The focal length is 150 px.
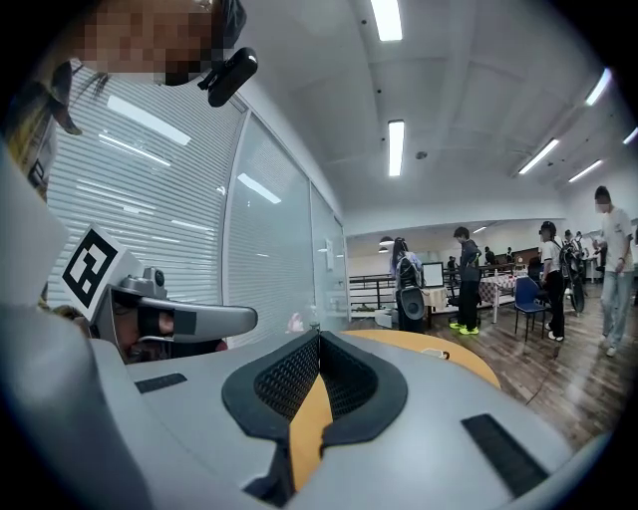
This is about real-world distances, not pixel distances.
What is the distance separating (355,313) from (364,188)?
3.262 metres

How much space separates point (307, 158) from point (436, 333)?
3.356m

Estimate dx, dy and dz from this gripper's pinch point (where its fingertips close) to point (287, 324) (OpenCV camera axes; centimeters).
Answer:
(-23.8, 47.8, 99.6)

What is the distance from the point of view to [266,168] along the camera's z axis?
1029mm

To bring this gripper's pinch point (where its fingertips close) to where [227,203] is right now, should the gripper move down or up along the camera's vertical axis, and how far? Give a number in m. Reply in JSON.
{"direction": "up", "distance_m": 0.326}

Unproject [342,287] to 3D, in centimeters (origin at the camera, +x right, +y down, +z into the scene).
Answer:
(46.7, 63.2, 297.8)

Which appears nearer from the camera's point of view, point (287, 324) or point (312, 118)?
point (287, 324)

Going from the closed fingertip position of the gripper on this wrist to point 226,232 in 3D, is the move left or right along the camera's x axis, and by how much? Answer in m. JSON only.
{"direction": "left", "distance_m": 0.457}

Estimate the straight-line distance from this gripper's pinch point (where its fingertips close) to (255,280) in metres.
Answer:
0.847

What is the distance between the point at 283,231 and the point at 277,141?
856 millimetres

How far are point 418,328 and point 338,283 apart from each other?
150.2 centimetres

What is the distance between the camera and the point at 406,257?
1946 millimetres

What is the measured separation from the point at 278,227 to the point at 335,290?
1.647 m

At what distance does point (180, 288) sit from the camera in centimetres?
48.1

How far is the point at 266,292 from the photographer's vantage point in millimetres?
937

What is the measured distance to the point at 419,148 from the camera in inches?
98.61

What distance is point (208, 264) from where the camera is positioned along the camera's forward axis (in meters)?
0.609

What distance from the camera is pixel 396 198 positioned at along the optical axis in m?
3.431

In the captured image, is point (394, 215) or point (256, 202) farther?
point (394, 215)

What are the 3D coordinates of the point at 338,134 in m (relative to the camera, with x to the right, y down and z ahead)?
(0.352, -2.216, 2.314)

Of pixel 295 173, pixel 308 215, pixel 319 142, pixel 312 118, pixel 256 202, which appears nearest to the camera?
pixel 256 202

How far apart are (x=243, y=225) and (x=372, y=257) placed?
580.5 cm

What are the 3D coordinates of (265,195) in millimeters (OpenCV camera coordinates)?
(-384, -434, 1008)

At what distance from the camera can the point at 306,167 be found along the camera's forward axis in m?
1.751

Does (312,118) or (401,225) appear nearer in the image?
(312,118)

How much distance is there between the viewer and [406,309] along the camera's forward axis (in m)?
1.858

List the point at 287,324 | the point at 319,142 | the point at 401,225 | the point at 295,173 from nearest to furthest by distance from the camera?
the point at 287,324, the point at 295,173, the point at 319,142, the point at 401,225
